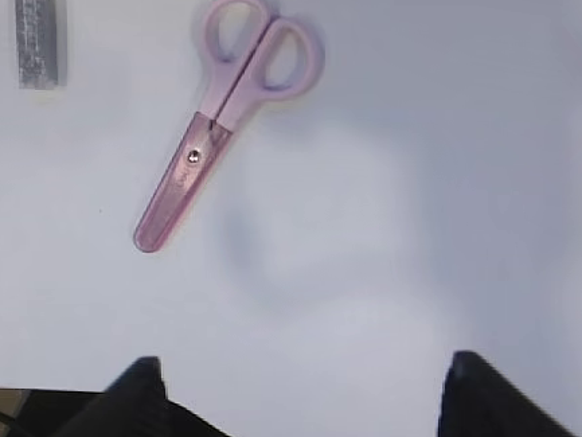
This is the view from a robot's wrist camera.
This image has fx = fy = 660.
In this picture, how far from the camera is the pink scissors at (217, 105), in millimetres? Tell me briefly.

The distance from the camera to the pink scissors at (217, 105) is 288 mm.

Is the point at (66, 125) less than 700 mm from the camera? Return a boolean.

true

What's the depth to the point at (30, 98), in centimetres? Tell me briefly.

Looking through the camera, the point at (30, 98) is about 30.5 cm away.

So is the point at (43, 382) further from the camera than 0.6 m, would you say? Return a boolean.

false

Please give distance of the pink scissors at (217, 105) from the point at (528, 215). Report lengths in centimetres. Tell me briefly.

The straight-line distance between the pink scissors at (217, 105) and the point at (528, 215) is 14.2 cm.

